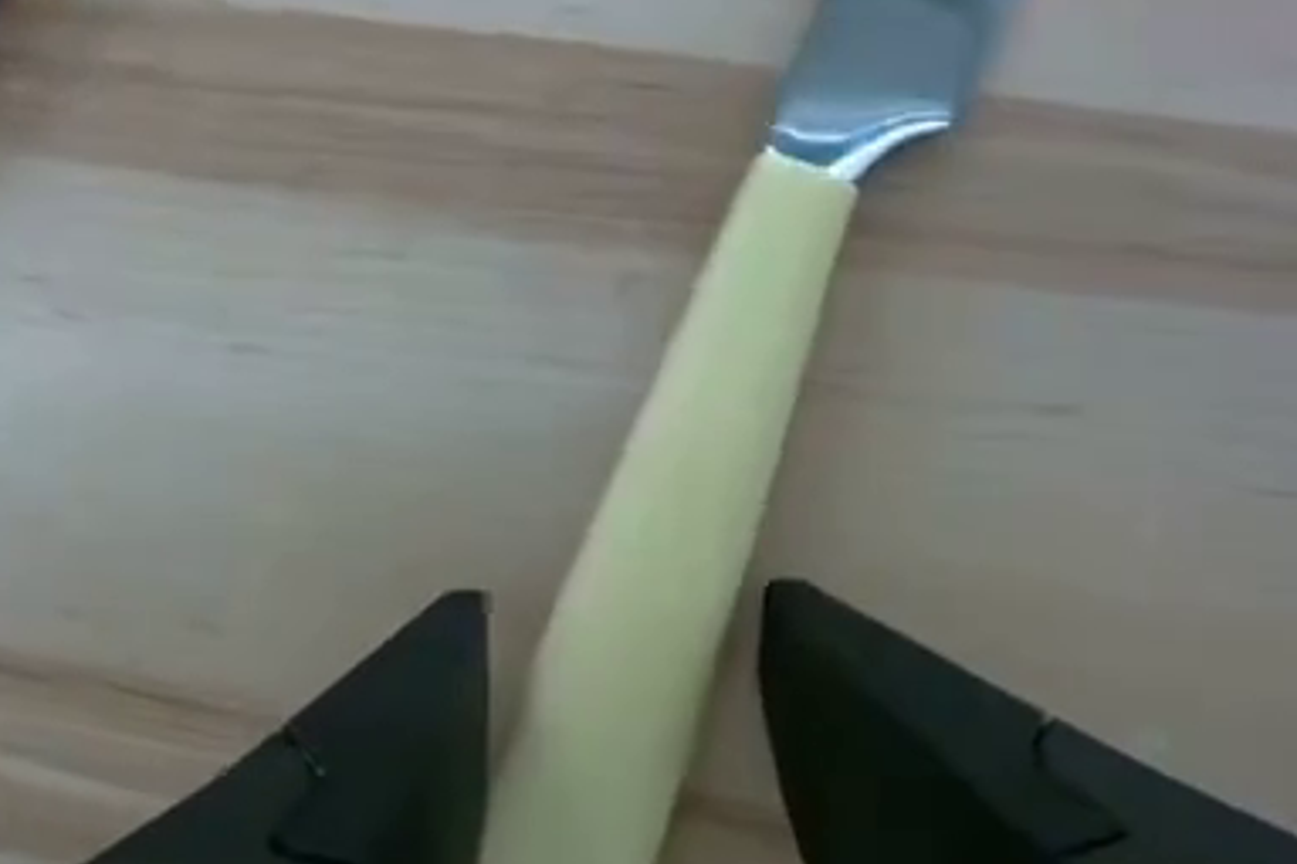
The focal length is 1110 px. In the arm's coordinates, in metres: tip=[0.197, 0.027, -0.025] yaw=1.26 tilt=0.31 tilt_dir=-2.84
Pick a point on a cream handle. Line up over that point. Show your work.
Cream handle: at (604, 706)
Spot straight below the gripper: (652, 642)
Error right in the picture: about -0.001 m
Error up in the picture: about 0.001 m
Picture right, in the arm's axes = (cos(yaw), sin(yaw)) = (cos(1.26), sin(1.26)) = (0.306, 0.952)
Picture up, in the arm's axes = (-sin(yaw), cos(yaw)) = (-0.952, 0.306)
Move = error right * picture right + error up * picture up = -0.001 * (0.306, 0.952) + 0.001 * (-0.952, 0.306) = (-0.001, -0.001) m
Goal = tip + move = (0.197, 0.027) + (-0.001, -0.001) = (0.196, 0.026) m
Distance to move = sqrt((-0.001)^2 + (-0.001)^2) = 0.001 m
Lined up before the move (within 0.02 m)? 0.001 < 0.02, so yes
